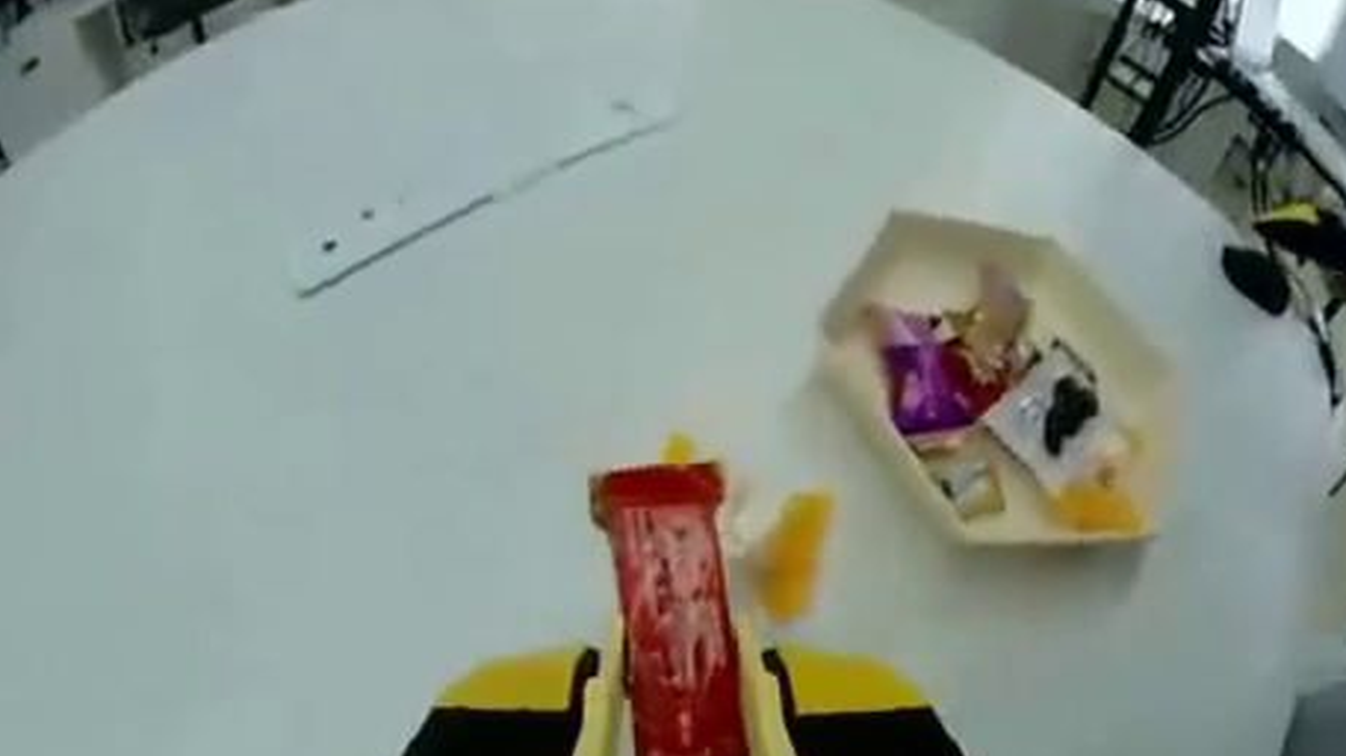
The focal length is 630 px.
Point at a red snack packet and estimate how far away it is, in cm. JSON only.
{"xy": [680, 621], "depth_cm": 13.3}
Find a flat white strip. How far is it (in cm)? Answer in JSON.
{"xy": [467, 190], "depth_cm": 36.1}
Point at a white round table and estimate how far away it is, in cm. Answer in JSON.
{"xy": [246, 459], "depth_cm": 24.2}
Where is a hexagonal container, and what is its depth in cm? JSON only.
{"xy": [1126, 364], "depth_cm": 29.8}
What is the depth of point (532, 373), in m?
0.284
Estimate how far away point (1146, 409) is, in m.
0.279
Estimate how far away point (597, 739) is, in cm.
7.7
